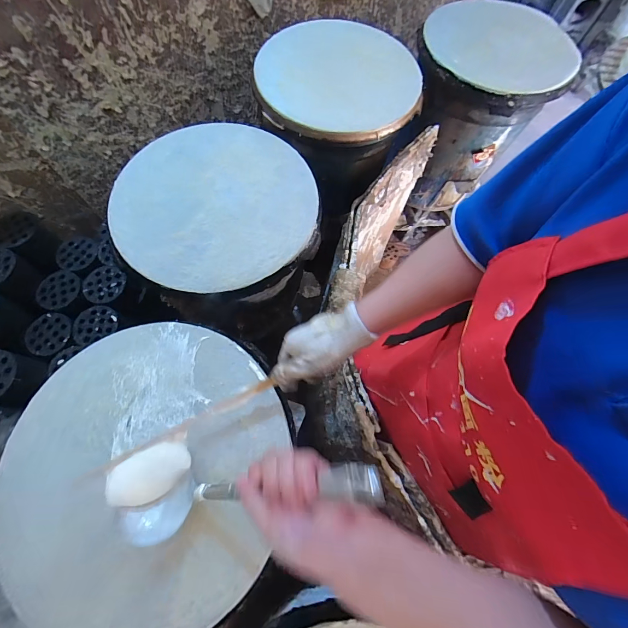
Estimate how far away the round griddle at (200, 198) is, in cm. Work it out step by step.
Endpoints: (107, 208), (318, 208)
Real span ≈ 40.0 cm
Apparent span = 318 - 107 = 211 px
Focal length ≈ 330 px
Depth = focal length · real span / apparent span = 330 · 40.0 / 211 = 62.6 cm
